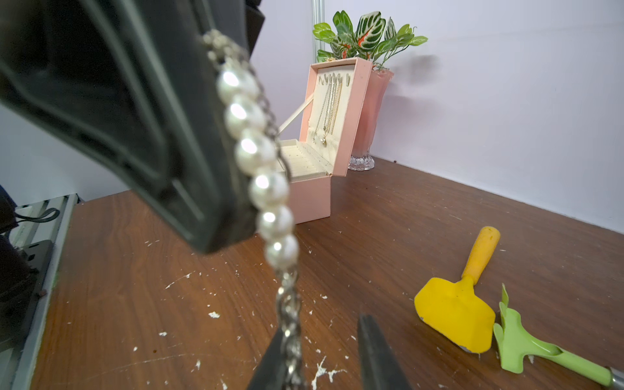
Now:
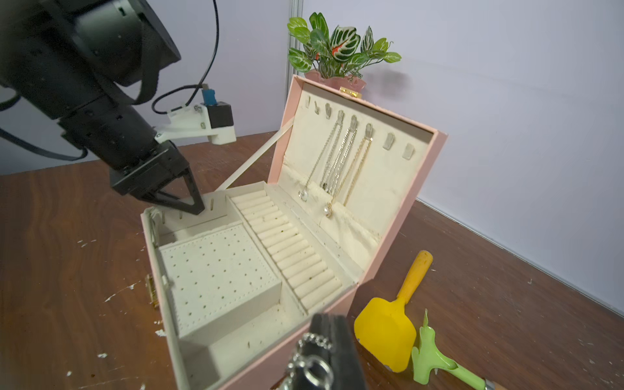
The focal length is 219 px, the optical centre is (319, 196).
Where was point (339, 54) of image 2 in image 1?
[366, 42]
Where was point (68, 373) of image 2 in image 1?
[135, 349]
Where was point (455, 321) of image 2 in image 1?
[545, 303]
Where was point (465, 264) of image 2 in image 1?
[544, 243]
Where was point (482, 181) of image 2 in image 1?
[548, 148]
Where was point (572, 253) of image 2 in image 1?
out of view
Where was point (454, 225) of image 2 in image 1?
[520, 205]
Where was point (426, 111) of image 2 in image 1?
[465, 86]
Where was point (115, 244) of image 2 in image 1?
[173, 243]
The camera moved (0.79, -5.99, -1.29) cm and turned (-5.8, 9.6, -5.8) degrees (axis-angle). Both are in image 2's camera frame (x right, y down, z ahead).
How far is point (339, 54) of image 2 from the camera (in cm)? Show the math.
In image 1: (366, 42)
Lens distortion: small, but non-square pixels can throw off triangulation
Estimated depth ≈ 42.7 cm
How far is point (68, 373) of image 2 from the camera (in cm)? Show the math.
In image 1: (135, 349)
Lens distortion: small, but non-square pixels can throw off triangulation
Estimated depth ≈ 21.6 cm
